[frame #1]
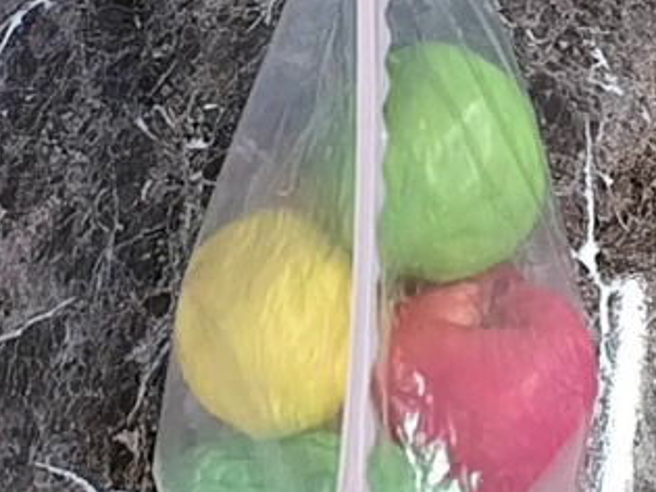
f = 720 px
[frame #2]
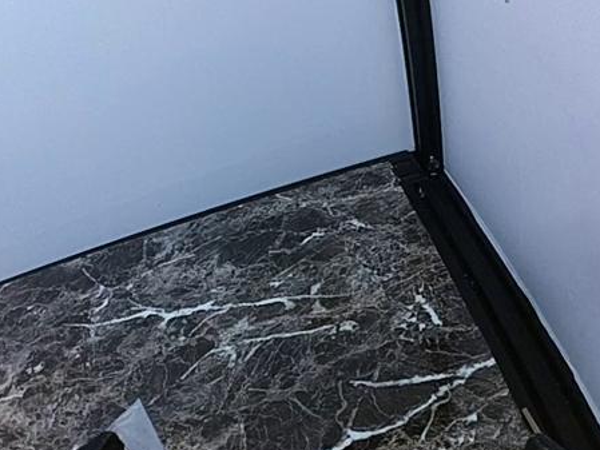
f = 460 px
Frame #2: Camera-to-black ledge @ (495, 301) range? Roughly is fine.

It's roughly 38 centimeters from the lens.

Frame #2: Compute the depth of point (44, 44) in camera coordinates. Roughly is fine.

I'd say 42 centimeters.

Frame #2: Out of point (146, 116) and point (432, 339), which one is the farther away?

Point (146, 116) is more distant.

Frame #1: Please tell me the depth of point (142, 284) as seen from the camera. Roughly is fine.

Point (142, 284) sits about 43 centimeters away.

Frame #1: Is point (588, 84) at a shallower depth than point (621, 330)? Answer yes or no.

no

